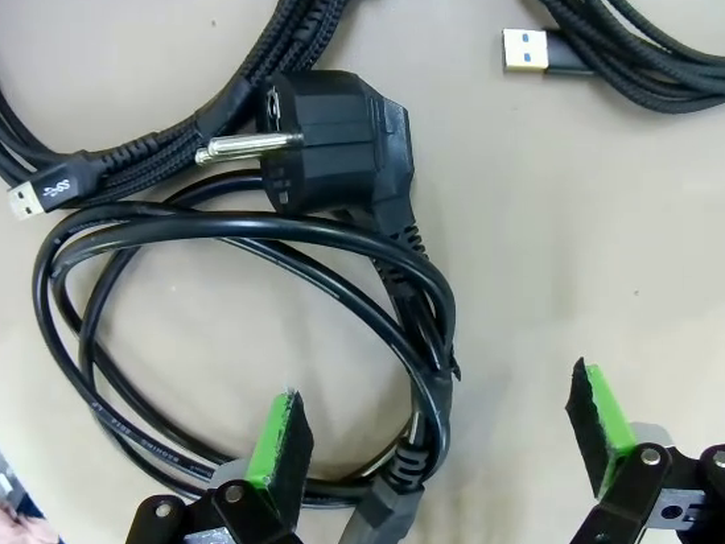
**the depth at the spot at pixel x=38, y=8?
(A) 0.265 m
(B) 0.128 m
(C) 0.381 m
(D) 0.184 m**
B

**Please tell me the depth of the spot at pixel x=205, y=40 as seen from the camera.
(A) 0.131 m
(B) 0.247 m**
A

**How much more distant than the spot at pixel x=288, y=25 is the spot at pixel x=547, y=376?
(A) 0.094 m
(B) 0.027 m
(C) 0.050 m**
C

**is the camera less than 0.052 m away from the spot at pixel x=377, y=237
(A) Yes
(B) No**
B

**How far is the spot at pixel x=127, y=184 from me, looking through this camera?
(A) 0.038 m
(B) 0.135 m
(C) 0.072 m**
B

